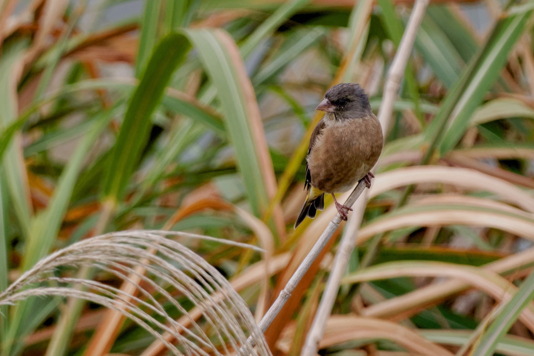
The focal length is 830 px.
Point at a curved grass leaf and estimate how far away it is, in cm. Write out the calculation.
Pixel: (142, 114)
Edges: (105, 199), (176, 34)
Span in the image = sqrt((176 - 105)^2 + (199 - 34)^2) = 180 px
Real span: about 19.3 cm
Distance = focal length * real span / span in the image = 830 * 19.3 / 180 = 89.0 cm
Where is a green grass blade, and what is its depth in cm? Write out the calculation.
Pixel: (232, 111)
Edges: (205, 29), (262, 210)
Span in the image = sqrt((262 - 205)^2 + (210 - 29)^2) = 190 px
Real span: about 19.8 cm
Distance = focal length * real span / span in the image = 830 * 19.8 / 190 = 86.5 cm
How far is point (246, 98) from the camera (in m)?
0.865
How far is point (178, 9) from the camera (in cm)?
97.5
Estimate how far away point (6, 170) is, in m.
0.963
